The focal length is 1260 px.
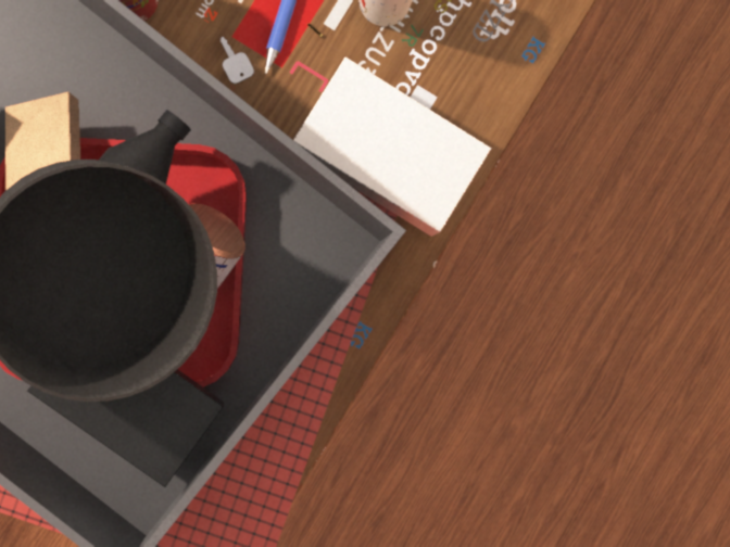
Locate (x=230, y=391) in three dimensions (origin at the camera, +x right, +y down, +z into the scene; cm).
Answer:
(-13.8, 12.1, 128.9)

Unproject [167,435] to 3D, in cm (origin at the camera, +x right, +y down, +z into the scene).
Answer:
(-18.4, 15.2, 117.6)

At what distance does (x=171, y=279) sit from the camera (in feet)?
3.844

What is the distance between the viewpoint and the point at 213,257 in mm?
1068

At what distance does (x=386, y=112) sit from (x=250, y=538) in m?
0.456

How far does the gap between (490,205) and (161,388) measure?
914 mm

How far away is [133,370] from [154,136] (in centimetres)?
22.3

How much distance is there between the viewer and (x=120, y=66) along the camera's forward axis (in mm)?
1291

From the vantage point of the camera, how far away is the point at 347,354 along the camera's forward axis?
1301 millimetres

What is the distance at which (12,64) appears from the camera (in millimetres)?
1285

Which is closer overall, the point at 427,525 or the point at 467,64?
the point at 467,64

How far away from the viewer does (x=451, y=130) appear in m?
1.237

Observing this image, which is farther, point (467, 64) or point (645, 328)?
point (645, 328)

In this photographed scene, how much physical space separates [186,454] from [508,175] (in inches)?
37.42

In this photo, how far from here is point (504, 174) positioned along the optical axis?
1978 millimetres

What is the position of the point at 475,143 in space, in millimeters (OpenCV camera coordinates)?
(109, -128, 1238)

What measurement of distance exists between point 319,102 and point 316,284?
19.2 centimetres

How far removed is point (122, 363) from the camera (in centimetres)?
115.6

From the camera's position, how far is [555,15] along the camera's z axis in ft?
4.341

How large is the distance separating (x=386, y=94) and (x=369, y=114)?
0.025 meters
